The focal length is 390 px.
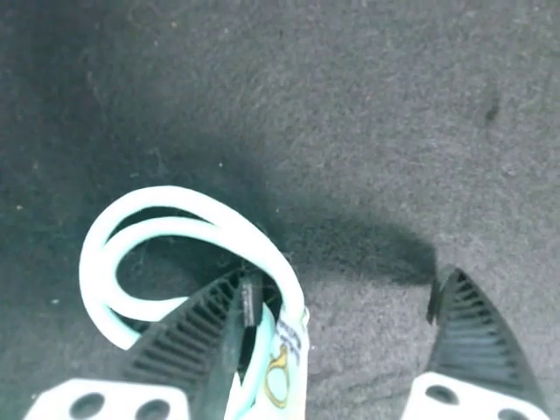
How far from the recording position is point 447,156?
124 mm

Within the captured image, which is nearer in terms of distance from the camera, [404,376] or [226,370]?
[226,370]

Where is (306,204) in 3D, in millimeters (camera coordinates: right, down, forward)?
(5, -2, 127)

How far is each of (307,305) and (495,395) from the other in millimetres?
70

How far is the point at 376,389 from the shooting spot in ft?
0.469

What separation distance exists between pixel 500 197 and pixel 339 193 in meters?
0.052

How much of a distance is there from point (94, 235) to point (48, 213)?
0.016 m

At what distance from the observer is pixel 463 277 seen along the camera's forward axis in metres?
0.113

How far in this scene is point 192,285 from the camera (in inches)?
5.37

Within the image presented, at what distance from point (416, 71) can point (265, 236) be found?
0.226 feet

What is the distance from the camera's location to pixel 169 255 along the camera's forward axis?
0.437 feet

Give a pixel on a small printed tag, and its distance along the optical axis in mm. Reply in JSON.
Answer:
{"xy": [284, 367], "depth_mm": 115}

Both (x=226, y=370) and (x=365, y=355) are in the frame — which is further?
(x=365, y=355)

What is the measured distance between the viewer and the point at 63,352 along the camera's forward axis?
139mm

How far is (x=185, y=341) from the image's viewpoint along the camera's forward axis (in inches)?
3.73

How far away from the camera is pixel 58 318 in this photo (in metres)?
0.135

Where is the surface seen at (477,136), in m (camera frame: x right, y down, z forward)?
(0.058, -0.023, 0.123)
